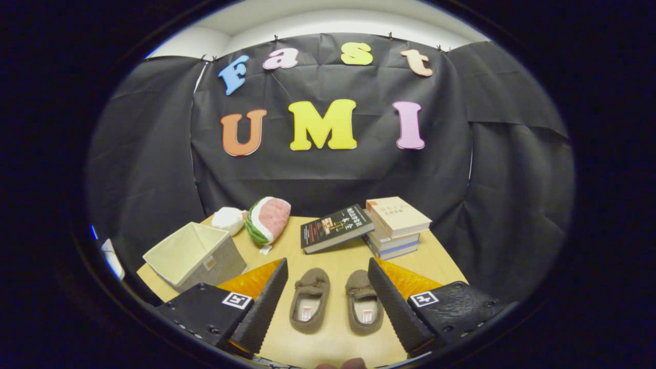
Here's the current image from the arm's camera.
Query: I need to know: is the point at (285, 126) nearer the camera than the dark book near (335, 227) is? Format: JSON
Result: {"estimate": false}
Query: Is the wooden table near (332, 251) nearer the camera than the point at (237, 252), or is it the reverse? Format: JSON
Result: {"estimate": "point at (237, 252)"}
Query: From the point at (237, 252), how far is the watermelon-slice plush near (268, 219) (centimeters)? Format: JSON
Result: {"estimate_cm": 20.4}
